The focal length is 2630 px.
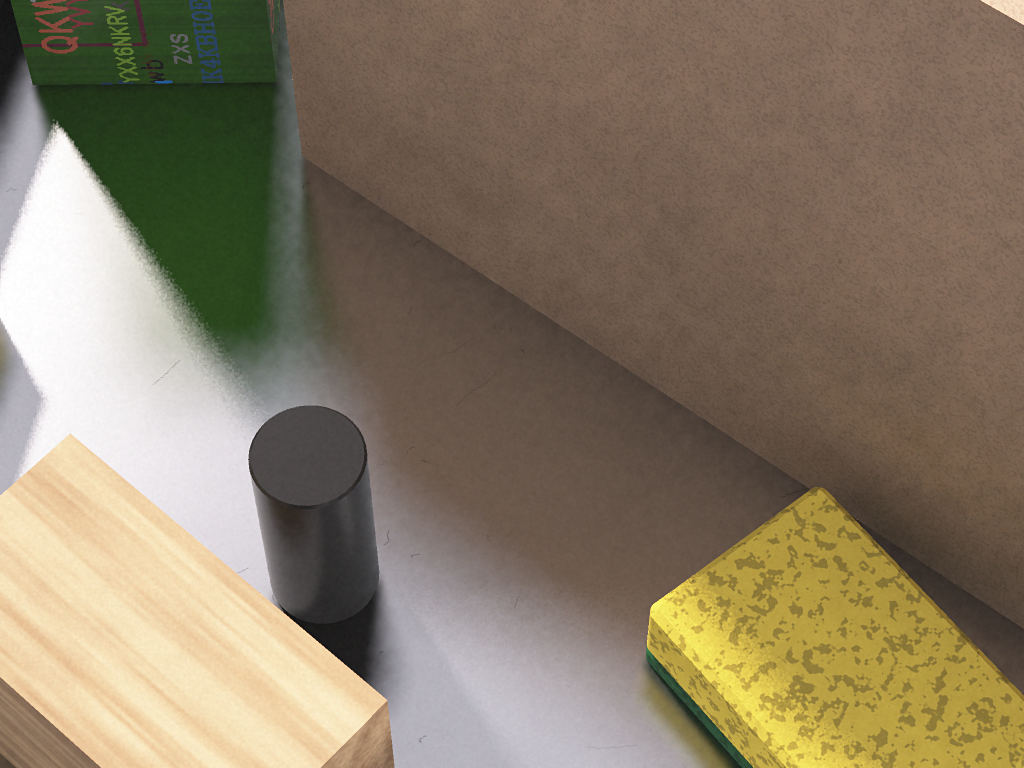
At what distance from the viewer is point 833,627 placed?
65.5 cm

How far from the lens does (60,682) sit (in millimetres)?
597

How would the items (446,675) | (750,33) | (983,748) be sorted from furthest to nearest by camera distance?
(446,675) > (983,748) > (750,33)

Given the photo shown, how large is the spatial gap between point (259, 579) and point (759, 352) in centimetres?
14.5

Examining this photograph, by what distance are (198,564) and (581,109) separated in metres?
0.145

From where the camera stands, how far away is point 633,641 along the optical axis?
2.248 ft

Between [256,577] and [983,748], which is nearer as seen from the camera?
[983,748]

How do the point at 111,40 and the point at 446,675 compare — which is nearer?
the point at 446,675

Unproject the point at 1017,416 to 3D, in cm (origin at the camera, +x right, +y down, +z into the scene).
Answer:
(11.8, 0.8, 61.4)

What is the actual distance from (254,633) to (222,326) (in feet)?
0.499

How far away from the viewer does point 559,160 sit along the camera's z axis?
66.7cm

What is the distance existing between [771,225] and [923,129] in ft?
0.242

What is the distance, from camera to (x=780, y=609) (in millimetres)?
657

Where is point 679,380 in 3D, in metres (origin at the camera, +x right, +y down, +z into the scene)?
(0.045, -0.001, 0.712)

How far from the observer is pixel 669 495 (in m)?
0.707

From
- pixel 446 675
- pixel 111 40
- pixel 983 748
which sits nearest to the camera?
pixel 983 748

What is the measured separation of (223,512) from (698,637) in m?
0.137

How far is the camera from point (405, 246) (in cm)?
74.8

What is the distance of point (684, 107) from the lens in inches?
24.05

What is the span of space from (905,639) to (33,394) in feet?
0.813

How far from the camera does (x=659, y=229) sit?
2.164 ft

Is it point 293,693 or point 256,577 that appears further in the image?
point 256,577

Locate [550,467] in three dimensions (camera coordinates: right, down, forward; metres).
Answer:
(0.010, 0.023, 0.711)
